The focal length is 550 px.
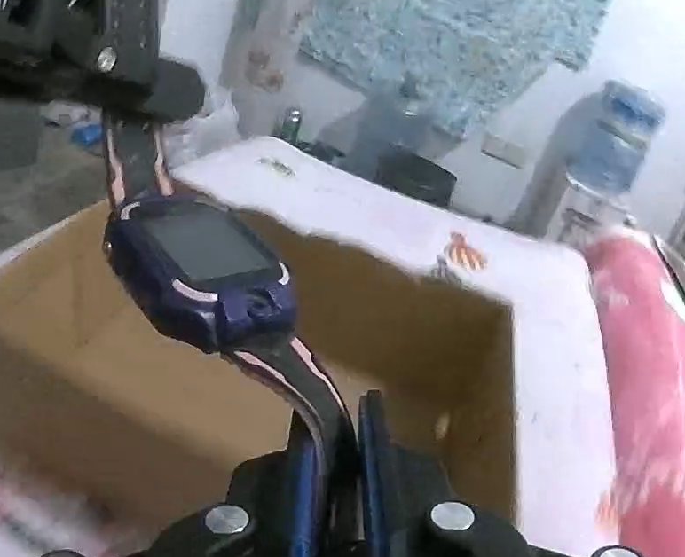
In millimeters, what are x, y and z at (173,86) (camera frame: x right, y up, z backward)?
(-42, 48, -126)

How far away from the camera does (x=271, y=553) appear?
0.069m

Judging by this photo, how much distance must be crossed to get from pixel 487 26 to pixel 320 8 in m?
0.657

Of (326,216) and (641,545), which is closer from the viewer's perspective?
(641,545)

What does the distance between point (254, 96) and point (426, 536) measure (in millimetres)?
2128

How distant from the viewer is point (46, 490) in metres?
0.266

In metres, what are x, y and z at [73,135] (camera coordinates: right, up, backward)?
(-0.962, 0.515, -1.735)

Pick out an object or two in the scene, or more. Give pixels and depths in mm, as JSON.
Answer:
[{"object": "open cardboard box", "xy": [126, 370], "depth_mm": 360}]

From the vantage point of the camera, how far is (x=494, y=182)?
6.878ft

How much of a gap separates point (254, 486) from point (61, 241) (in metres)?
0.264

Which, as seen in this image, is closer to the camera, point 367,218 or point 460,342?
point 460,342

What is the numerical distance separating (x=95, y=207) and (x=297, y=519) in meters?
0.296

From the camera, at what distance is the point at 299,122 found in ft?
6.888

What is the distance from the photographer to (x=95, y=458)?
23.8cm

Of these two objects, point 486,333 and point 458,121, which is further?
point 458,121

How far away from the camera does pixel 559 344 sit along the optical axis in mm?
548

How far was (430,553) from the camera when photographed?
69 mm

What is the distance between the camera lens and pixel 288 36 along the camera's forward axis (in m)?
1.902
